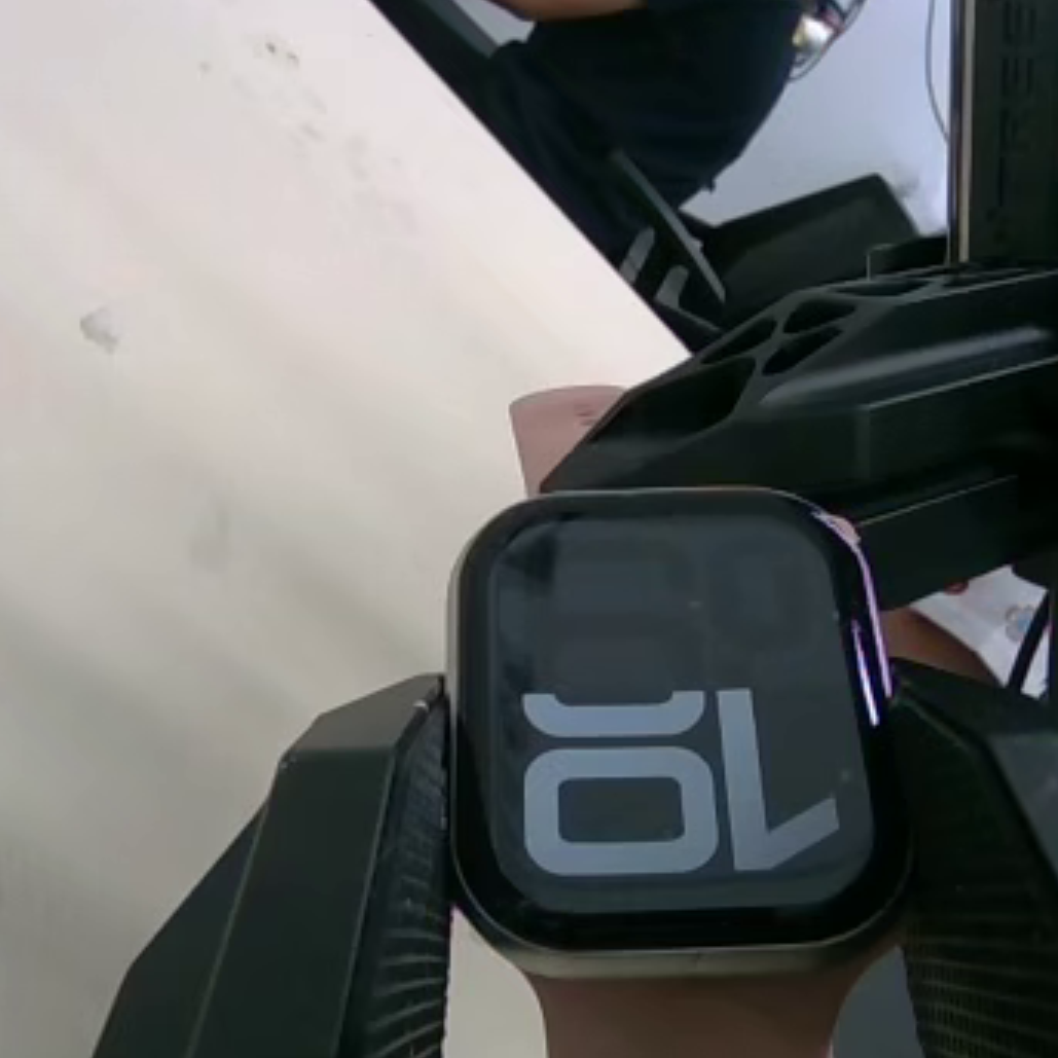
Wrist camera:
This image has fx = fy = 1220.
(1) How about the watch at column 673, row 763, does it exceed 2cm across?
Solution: Yes
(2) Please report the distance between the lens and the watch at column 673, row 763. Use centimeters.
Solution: ~8.9cm
